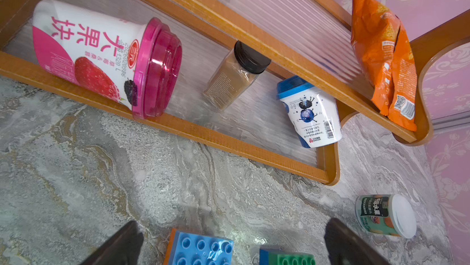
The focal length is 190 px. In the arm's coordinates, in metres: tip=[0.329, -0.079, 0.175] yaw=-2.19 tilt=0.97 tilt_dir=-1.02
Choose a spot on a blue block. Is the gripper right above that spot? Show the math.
Blue block: pixel (200, 254)
Where the gripper would land: (165, 214)
Gap right in the picture ≈ 0.032 m
Gap up in the picture ≈ -0.035 m
Picture right, in the arm's axes = (cos(yaw), sin(yaw)) = (cos(-2.19), sin(-2.19)) = (-0.580, -0.814)
Picture up, in the arm's axes = (-sin(yaw), cos(yaw)) = (0.814, -0.580)
Move = gap right × picture right + gap up × picture up = 0.032 × (-0.580, -0.814) + (-0.035) × (0.814, -0.580) = (-0.047, -0.006) m
Goal = tip + move = (0.329, -0.079) + (-0.047, -0.006) = (0.282, -0.085) m
Length of the move = √((-0.047)² + (-0.006)²) = 0.047 m
Lined up (within 0.02 m)? 0.047 ≥ 0.02, so no
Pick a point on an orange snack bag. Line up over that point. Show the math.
Orange snack bag: pixel (375, 23)
Where the gripper would land: (165, 214)
Gap right in the picture ≈ 0.167 m
Gap up in the picture ≈ 0.188 m
Picture right, in the arm's axes = (cos(yaw), sin(yaw)) = (cos(-2.19), sin(-2.19)) = (-0.580, -0.814)
Picture up, in the arm's axes = (-sin(yaw), cos(yaw)) = (0.814, -0.580)
Move = gap right × picture right + gap up × picture up = 0.167 × (-0.580, -0.814) + 0.188 × (0.814, -0.580) = (0.056, -0.245) m
Goal = tip + move = (0.329, -0.079) + (0.056, -0.245) = (0.385, -0.324) m
Length of the move = √(0.056² + (-0.245)²) = 0.251 m
Lined up to begin with (within 0.02 m)? 0.251 ≥ 0.02, so no
